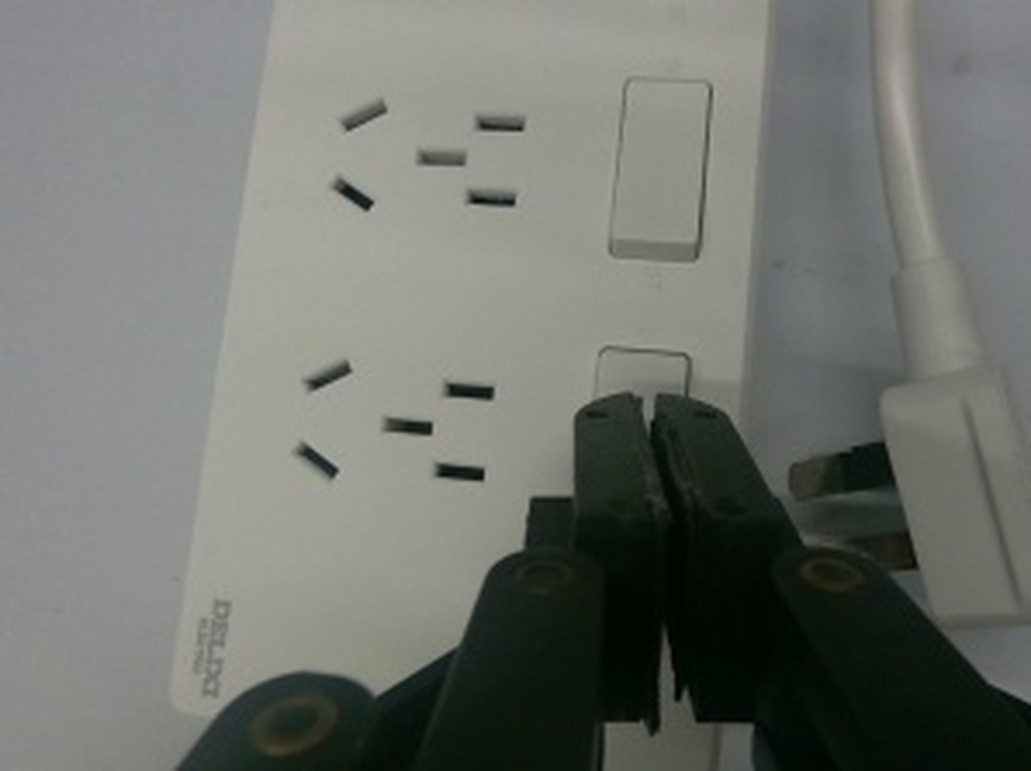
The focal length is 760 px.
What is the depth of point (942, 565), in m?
0.101
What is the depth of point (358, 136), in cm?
12.5
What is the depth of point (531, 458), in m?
0.115
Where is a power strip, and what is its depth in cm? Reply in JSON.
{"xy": [496, 250], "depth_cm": 11.9}
